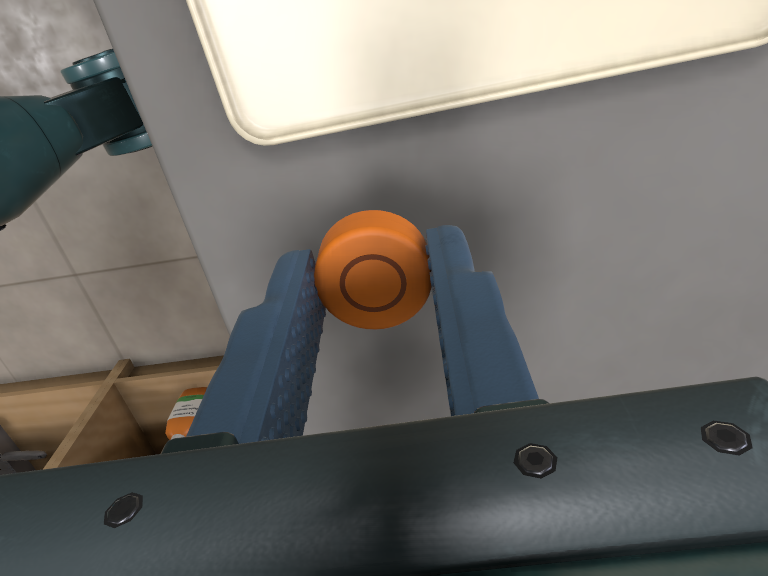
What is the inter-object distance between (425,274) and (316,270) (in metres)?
0.03

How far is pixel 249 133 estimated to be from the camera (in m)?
0.21

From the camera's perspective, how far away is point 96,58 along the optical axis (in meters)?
0.50

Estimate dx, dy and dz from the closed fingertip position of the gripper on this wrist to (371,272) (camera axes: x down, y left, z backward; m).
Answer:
(0.002, 0.001, 0.011)

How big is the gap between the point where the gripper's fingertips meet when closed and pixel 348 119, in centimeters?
8.4

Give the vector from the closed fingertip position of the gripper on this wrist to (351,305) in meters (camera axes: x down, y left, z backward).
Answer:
(0.011, 0.007, 0.005)

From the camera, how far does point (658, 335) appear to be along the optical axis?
272 millimetres

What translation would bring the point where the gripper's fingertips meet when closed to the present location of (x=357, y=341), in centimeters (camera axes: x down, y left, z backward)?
(3.5, 1.1, -12.2)

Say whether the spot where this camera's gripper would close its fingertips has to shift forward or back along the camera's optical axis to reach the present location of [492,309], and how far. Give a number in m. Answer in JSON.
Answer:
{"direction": "back", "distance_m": 0.047}

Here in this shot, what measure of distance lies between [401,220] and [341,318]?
0.111ft

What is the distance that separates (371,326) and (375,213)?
0.110ft

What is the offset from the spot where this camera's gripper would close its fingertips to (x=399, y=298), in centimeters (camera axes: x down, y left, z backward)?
(0.9, -0.7, 0.7)

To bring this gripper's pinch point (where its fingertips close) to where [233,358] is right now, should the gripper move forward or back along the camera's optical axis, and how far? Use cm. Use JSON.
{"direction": "back", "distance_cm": 4.5}

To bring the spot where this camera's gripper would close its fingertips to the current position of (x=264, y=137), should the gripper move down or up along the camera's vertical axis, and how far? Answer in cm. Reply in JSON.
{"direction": "up", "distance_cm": 5.6}

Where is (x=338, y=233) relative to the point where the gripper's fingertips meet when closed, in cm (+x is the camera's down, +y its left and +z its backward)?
(-0.9, 1.0, 1.4)

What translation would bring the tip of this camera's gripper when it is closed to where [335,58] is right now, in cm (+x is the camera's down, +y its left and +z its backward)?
(-8.3, 1.6, -4.4)

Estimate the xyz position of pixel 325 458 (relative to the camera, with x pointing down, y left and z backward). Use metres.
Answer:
(0.021, 0.007, -0.064)

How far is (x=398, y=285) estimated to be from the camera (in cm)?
14.3

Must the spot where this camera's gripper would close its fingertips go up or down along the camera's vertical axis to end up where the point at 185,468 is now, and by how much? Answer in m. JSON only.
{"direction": "down", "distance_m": 0.030}

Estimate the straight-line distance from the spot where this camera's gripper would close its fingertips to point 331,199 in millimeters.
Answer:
89
